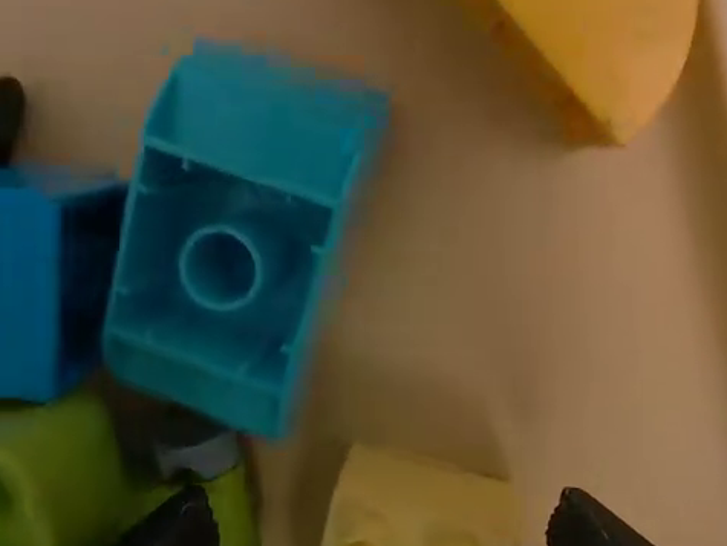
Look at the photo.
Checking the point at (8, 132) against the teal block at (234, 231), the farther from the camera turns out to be the point at (8, 132).
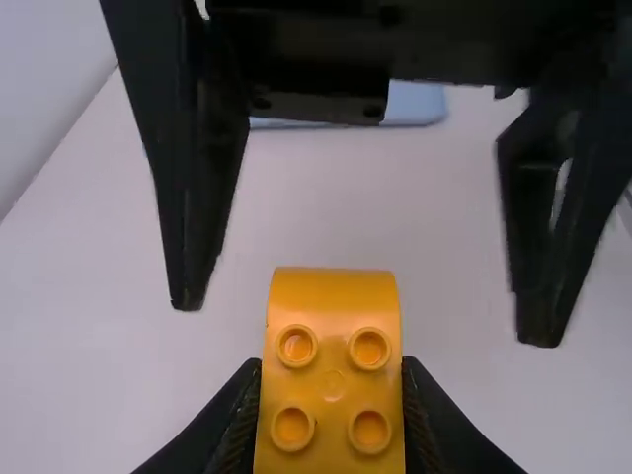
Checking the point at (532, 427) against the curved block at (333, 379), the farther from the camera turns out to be the point at (532, 427).
